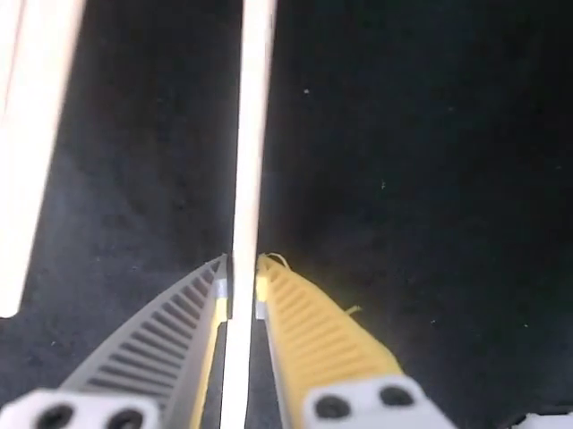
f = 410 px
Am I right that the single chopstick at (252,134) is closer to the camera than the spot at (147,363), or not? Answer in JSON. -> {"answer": false}
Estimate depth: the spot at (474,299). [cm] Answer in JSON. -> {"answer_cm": 13}
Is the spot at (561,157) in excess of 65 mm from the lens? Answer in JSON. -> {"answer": true}
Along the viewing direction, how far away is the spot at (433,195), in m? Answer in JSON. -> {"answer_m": 0.12}
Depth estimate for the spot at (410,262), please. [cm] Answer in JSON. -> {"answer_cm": 13}
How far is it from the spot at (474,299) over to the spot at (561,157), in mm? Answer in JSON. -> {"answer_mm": 51}
